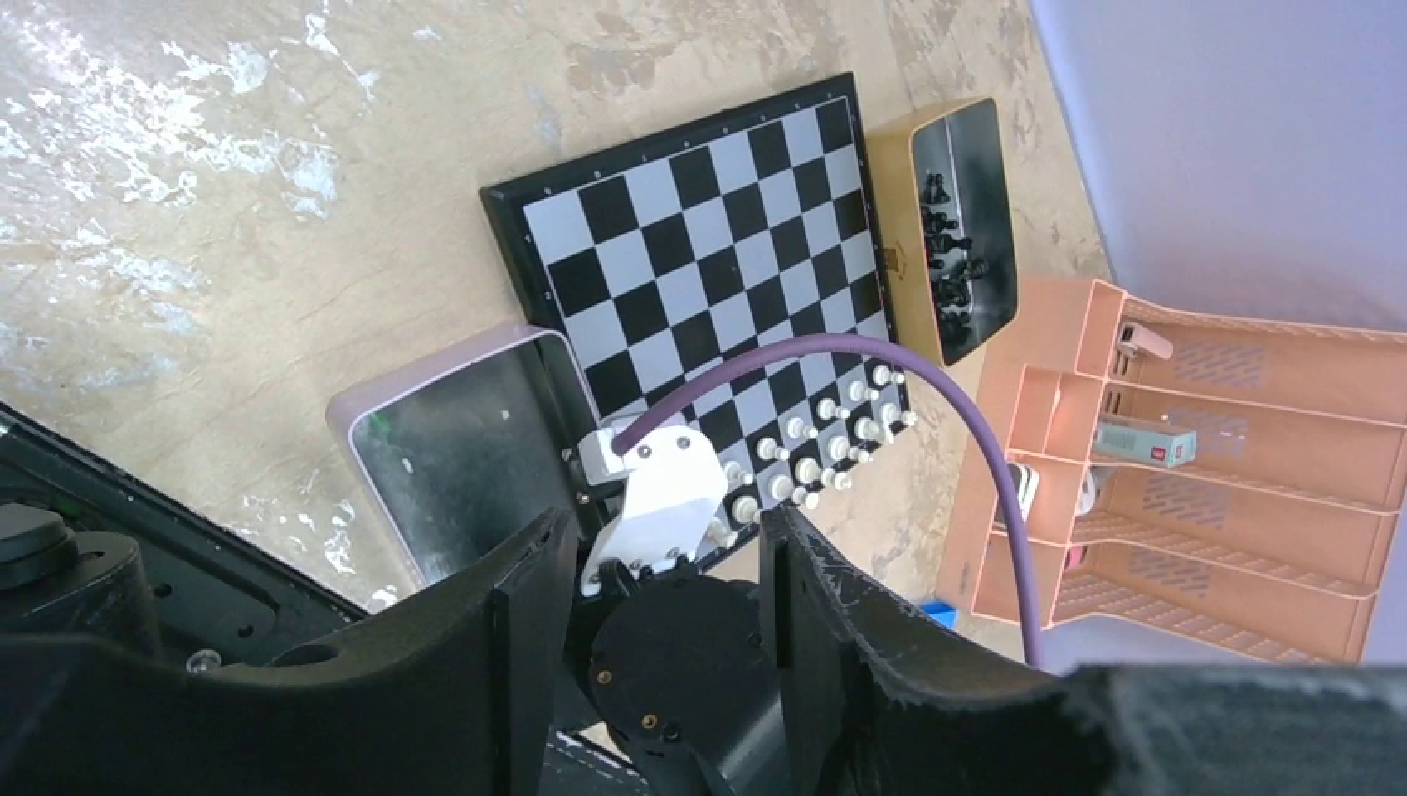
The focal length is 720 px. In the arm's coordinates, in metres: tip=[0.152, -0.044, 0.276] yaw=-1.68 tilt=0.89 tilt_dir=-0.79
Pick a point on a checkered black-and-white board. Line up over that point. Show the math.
Checkered black-and-white board: at (691, 241)
Going straight down, the gripper lands at: (373, 376)
Offset right in the picture ~ 0.183 m
Offset up in the picture ~ 0.071 m
Picture right, in the arm's axes = (cos(yaw), sin(yaw)) = (cos(-1.68), sin(-1.68)) = (-0.109, -0.994)
Picture up, in the arm's axes = (-sin(yaw), cos(yaw)) = (0.994, -0.109)
Move = offset right * picture right + offset up * picture up = 0.183 * (-0.109, -0.994) + 0.071 * (0.994, -0.109) = (0.051, -0.190) m
Target = tip + move = (0.152, -0.044) + (0.051, -0.190) = (0.203, -0.234) m
Length of the move = sqrt(0.051**2 + (-0.190)**2) = 0.197 m
Lined up already (within 0.02 m)? 0.197 >= 0.02, so no
